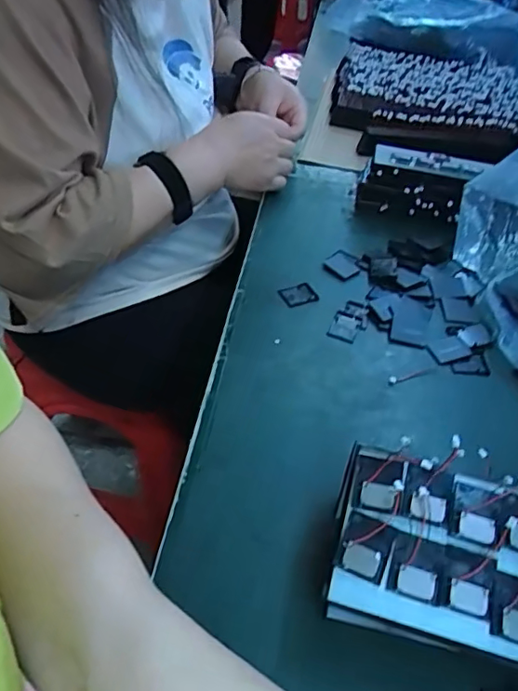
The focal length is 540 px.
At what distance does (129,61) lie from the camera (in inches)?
20.99

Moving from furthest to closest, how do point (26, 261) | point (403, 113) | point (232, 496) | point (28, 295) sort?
point (403, 113) > point (28, 295) > point (26, 261) > point (232, 496)

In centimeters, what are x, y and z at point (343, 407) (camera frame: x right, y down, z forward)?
(6.4, 4.7, 40.9)

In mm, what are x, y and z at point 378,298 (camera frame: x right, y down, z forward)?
(109, -42, 494)

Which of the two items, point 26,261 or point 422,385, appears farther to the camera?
point 26,261

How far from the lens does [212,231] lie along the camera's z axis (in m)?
0.734

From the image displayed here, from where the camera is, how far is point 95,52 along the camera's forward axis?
50.3 cm

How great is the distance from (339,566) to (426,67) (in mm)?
778

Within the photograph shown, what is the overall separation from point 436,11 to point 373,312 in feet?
2.878

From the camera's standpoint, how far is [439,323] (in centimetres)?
48.3

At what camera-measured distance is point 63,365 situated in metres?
0.695

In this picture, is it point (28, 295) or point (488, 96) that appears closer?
point (28, 295)

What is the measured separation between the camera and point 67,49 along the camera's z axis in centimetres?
47.5

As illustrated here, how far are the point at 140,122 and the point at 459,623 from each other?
1.723 feet

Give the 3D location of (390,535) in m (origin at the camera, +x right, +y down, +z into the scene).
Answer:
(0.066, 0.096, 0.274)

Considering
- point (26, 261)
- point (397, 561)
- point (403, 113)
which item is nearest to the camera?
point (397, 561)

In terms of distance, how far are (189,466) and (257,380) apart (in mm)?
92

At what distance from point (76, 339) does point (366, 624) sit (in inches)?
20.09

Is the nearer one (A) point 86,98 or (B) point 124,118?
(A) point 86,98

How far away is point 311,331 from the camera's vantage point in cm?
46.5

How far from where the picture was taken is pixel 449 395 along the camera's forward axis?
42.5 centimetres

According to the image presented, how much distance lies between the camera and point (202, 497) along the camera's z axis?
35.2 centimetres

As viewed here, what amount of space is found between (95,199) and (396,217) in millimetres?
322
